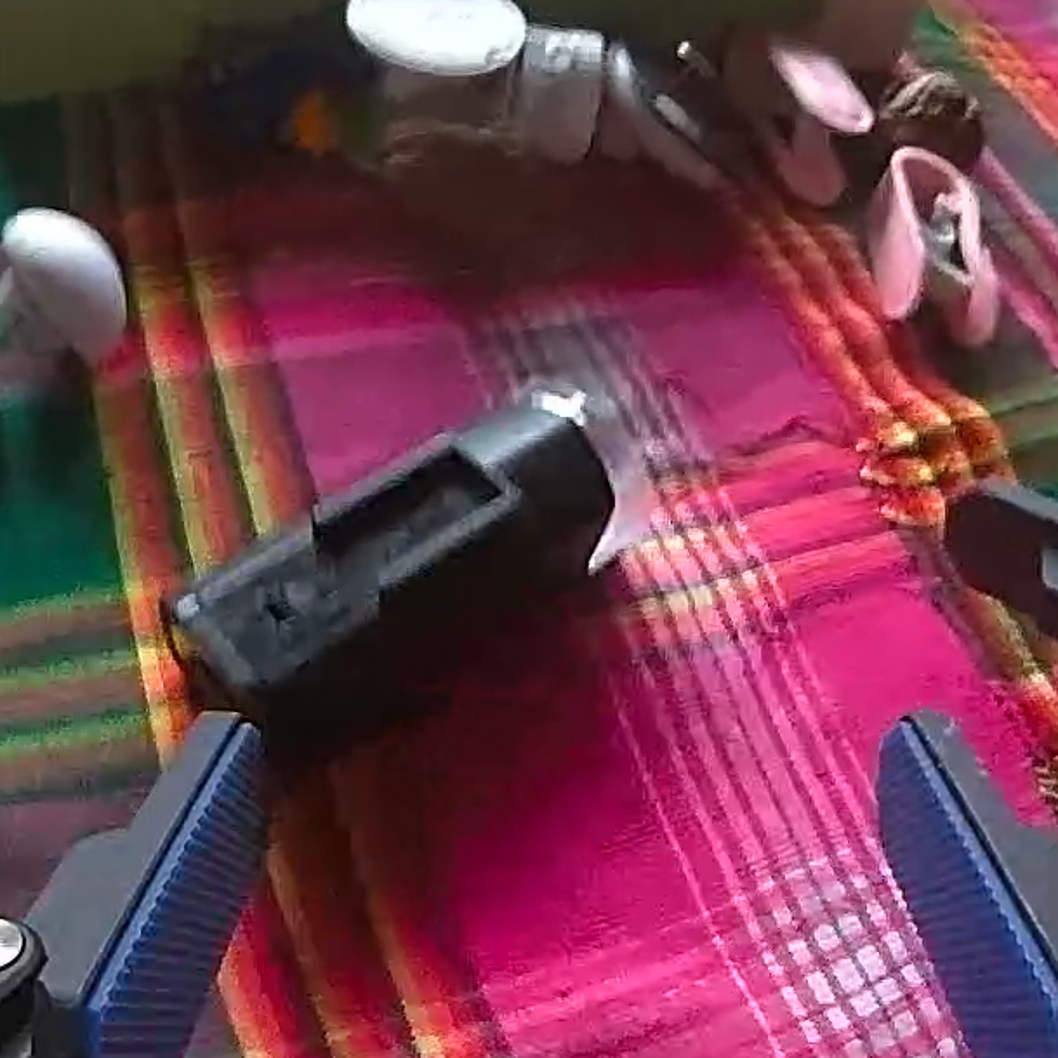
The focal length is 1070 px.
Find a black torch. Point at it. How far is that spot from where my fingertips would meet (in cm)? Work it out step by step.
Where the fingertips would meet: at (570, 731), depth ≈ 13.1 cm
Black torch: at (398, 567), depth ≈ 12.9 cm
Forward = object depth - fingertip depth = 12.9 - 13.1 = -0.2 cm
Right of the fingertips ≈ -2.1 cm
Down from the fingertips ≈ -2.1 cm
Distance = sqrt(forward^2 + right^2 + down^2) = sqrt((-0.2)^2 + (-2.1)^2 + (-2.1)^2) = 3.0 cm
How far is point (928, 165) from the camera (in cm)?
22.9
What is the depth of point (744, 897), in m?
0.136
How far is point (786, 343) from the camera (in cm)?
20.5
